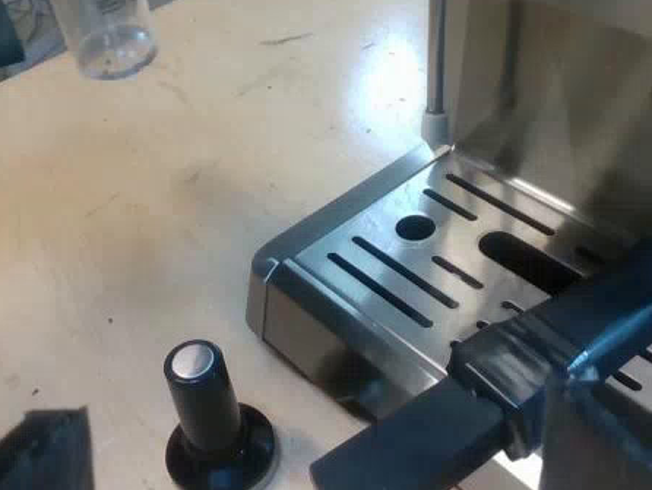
I'd like the distance from the camera to point [620, 262]. No need to be exact. Tell me briefly.
Looks like 25 cm.

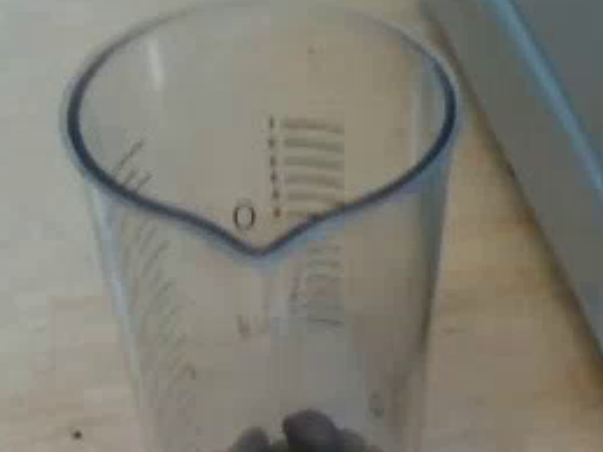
I'd like the distance from the camera to point [301, 15]. No need to be exact. Tell me briefly.
Looks like 20 cm.

